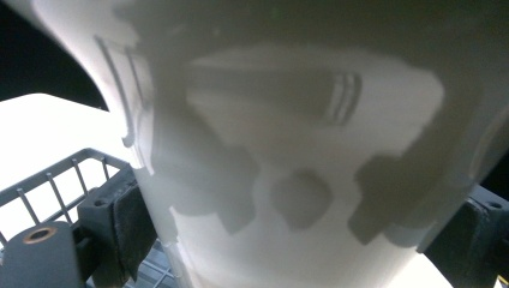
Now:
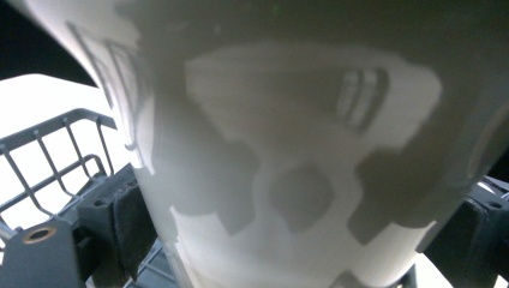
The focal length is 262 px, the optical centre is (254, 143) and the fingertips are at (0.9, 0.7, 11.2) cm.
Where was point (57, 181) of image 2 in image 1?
[63, 216]
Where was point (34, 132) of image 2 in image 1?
[47, 174]
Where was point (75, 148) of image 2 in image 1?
[81, 184]
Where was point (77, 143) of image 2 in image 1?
[84, 180]
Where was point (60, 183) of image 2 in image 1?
[67, 216]
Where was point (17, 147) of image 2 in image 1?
[32, 188]
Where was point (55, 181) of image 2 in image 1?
[62, 216]
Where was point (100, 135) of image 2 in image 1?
[105, 173]
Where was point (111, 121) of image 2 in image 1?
[115, 161]
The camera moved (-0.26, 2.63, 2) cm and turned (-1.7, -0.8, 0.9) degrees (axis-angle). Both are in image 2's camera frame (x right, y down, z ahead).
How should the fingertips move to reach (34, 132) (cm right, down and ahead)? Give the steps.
Match in image 1: (47, 174)
Lens distortion: small
Without the rotation = (47, 174) rotated by (1.7, 0.8, -0.9) degrees = (54, 169)
Disparity in y = 169 - 132 = 37 px
Pixels from centre = 169 - 143 = 26 px
Depth = (focal length * move down - pixels from centre * move ahead) / disparity = (262 * 2.63 - 26 * 2) / 37 = (689.06 - 52) / 37 = 637.06 / 37 = 17.2 cm
Right of the camera ≈ -14.6 cm
Down from the camera ≈ -0.7 cm
From the fingertips = (right, down, depth) - fingertips = (-14.6, -0.7, 17.2) - (0.9, 0.7, 11.2) = (-15.5, -1.4, 6.0) cm
Between the fingers? no
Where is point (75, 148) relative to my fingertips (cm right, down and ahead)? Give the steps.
Match in image 1: (81, 184)
Lens distortion: small
Without the rotation = (81, 184) rotated by (1.7, 0.8, -0.9) degrees = (88, 178)
Disparity in y = 178 - 148 = 30 px
Pixels from centre = 178 - 143 = 35 px
Depth = (focal length * move down - pixels from centre * move ahead) / disparity = (262 * 2.63 - 35 * 2) / 30 = (689.06 - 70) / 30 = 619.06 / 30 = 20.6 cm
Right of the camera ≈ -14.2 cm
Down from the camera ≈ 0.3 cm
From the fingertips = (right, down, depth) - fingertips = (-14.2, 0.3, 20.6) - (0.9, 0.7, 11.2) = (-15.1, -0.4, 9.4) cm
Between the fingers? no
